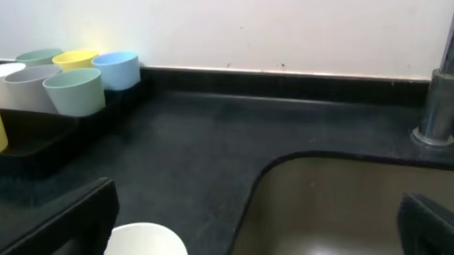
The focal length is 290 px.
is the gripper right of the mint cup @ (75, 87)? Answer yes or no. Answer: yes
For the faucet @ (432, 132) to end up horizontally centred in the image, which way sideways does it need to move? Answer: left
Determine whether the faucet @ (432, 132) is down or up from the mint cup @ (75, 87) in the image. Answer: down
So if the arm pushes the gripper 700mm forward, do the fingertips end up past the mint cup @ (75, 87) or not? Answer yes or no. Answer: yes
